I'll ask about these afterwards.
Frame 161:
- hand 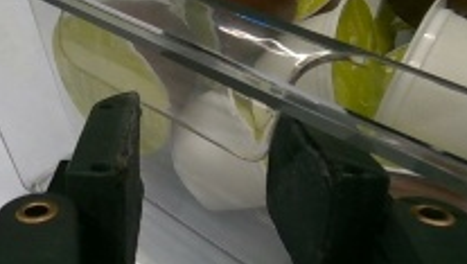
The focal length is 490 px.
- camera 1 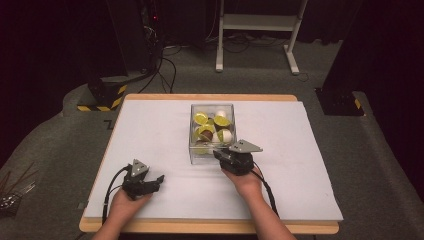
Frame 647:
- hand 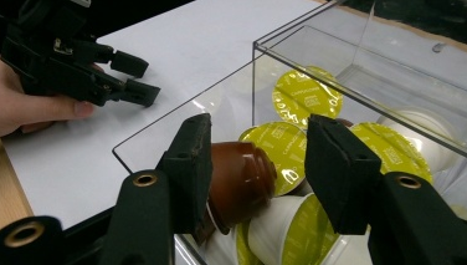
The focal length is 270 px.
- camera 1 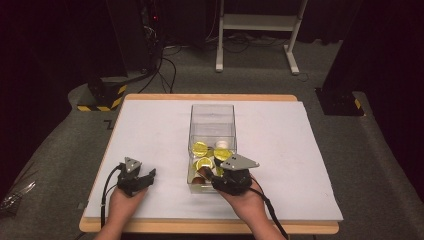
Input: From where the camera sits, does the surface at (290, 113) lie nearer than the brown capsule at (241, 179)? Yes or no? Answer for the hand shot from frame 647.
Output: no
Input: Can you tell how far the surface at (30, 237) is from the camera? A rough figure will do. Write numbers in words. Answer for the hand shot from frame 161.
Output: six centimetres
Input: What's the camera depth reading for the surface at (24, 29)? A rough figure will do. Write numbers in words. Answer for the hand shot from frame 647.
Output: twenty-two centimetres
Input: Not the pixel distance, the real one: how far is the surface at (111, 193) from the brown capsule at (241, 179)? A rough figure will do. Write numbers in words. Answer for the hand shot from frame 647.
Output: sixteen centimetres
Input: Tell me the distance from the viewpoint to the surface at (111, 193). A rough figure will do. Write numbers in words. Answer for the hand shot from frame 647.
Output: twenty-four centimetres
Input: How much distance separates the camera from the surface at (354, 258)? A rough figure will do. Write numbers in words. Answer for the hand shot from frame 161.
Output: eight centimetres
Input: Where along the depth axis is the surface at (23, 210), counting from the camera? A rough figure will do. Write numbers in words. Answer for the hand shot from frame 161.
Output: seven centimetres
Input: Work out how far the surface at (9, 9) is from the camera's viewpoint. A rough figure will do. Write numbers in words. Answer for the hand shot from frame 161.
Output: fourteen centimetres
